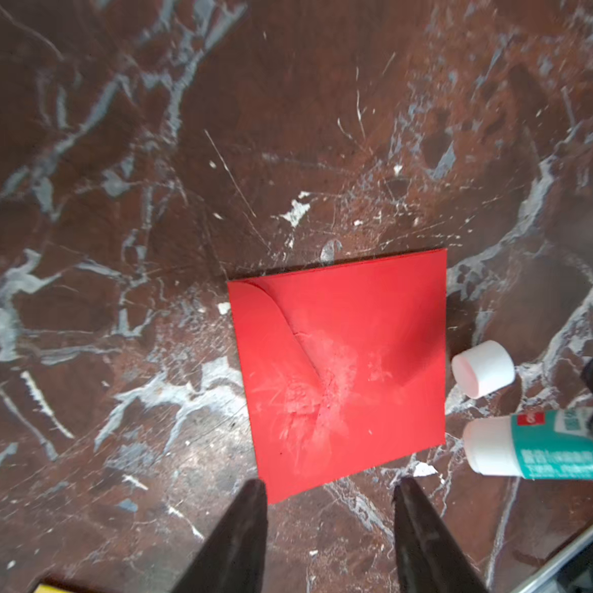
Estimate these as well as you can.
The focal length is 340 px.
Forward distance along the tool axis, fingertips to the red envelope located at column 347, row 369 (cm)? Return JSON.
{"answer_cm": 7.8}

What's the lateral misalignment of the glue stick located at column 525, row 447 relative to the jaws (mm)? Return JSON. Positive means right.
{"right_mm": 74}

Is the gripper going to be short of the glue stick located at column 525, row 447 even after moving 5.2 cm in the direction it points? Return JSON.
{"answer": false}

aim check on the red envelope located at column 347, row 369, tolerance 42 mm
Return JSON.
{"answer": true}

